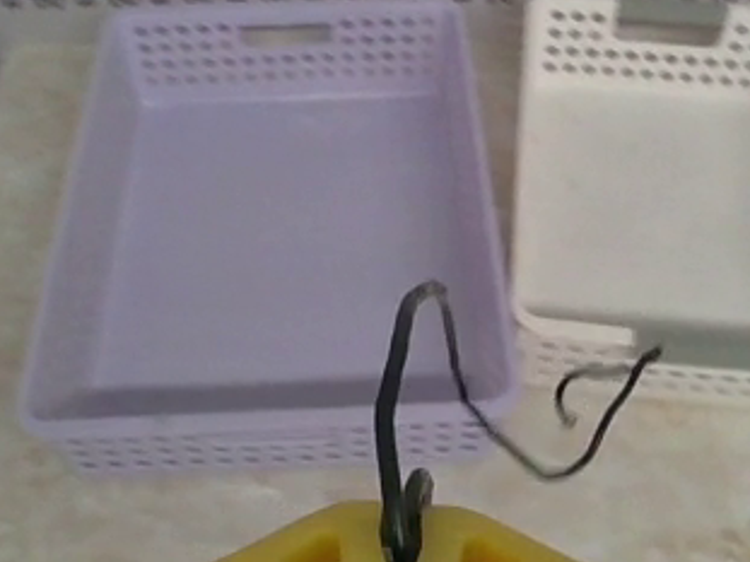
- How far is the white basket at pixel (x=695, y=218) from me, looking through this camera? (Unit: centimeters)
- The white basket at pixel (x=695, y=218) sits about 65.3 cm away.
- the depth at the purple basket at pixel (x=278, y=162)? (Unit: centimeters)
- That's 68.9 cm.
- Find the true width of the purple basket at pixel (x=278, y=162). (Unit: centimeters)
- It's about 25.4 cm across.
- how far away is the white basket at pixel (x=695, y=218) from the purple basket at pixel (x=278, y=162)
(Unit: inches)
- Roughly 11.7 in.
